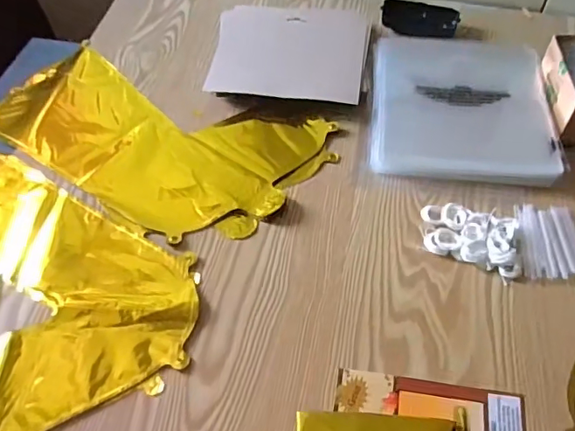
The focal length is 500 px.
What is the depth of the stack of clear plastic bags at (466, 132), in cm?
62.5
